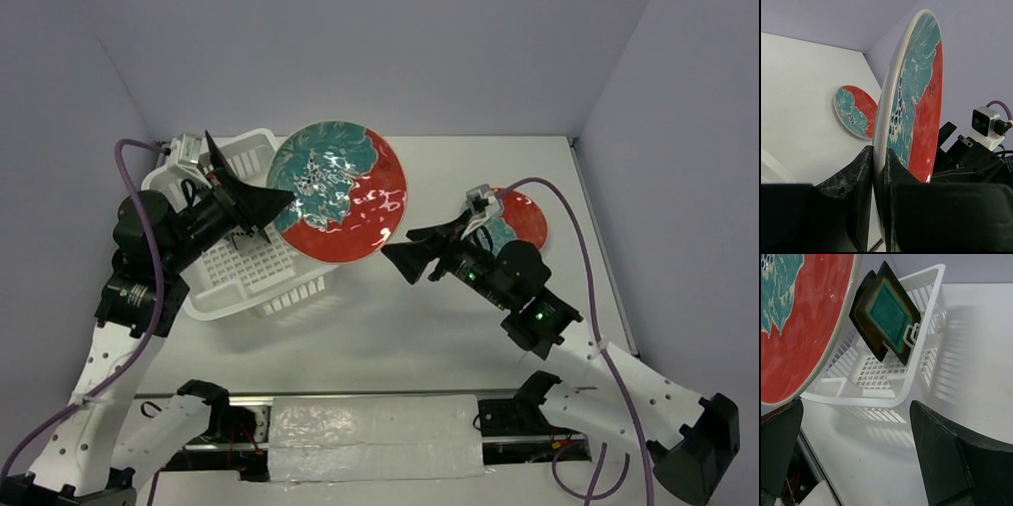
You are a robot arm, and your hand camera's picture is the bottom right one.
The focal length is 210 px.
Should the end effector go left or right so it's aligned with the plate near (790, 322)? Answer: left
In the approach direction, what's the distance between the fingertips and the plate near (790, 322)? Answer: 5.8 cm
